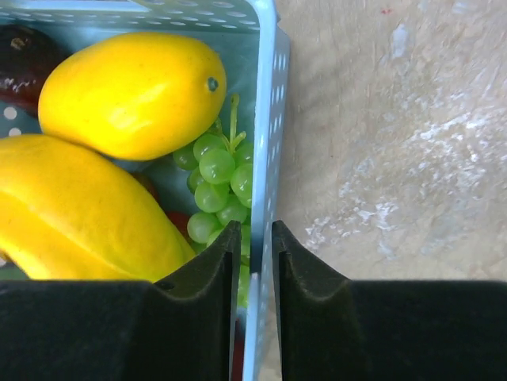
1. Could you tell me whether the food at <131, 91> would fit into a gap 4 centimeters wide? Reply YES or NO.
NO
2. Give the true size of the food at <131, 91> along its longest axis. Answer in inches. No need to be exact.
Approx. 4 inches
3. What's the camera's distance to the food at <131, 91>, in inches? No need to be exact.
Approx. 6 inches
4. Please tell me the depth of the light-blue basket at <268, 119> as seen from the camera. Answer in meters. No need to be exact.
Approx. 0.12 meters
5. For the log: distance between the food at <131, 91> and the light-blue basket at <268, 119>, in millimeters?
Approx. 75 millimeters
